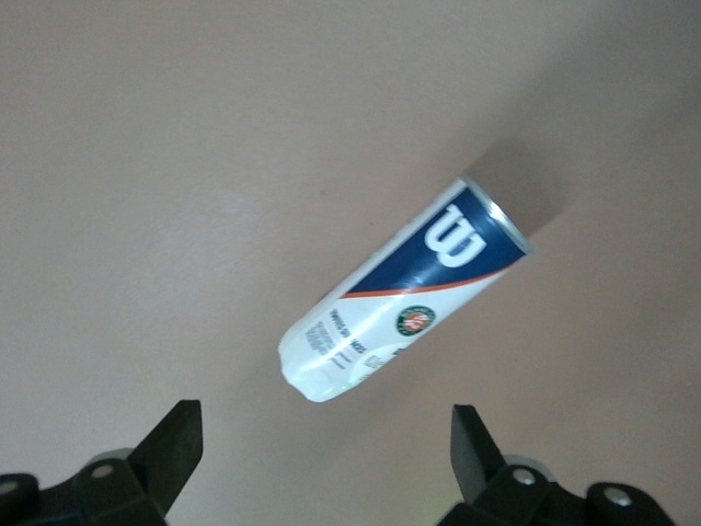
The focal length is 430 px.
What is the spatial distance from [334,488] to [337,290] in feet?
0.872

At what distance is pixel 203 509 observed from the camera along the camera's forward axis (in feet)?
1.686

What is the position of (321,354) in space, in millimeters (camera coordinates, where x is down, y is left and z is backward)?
(66, 25, -325)

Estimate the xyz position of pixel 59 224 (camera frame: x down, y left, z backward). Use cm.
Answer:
(-4.0, 27.4, -39.3)

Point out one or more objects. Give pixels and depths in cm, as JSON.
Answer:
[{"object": "can", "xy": [406, 292], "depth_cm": 29.5}]

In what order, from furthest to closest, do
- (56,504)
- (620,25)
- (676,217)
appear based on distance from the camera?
(676,217), (620,25), (56,504)

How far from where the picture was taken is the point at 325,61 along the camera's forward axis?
1.022 feet

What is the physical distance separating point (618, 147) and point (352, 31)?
0.210 metres

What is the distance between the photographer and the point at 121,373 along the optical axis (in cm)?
45.0

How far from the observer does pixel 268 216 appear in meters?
0.362

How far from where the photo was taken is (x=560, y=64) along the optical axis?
292 mm

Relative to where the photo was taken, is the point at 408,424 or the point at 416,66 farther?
the point at 408,424

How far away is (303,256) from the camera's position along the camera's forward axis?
372 mm

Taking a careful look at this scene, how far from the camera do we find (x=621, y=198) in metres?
0.320

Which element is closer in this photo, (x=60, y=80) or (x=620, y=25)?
(x=620, y=25)

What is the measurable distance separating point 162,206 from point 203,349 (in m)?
0.146

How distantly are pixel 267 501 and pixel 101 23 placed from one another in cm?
49.9

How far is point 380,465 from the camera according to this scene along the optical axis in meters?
0.448
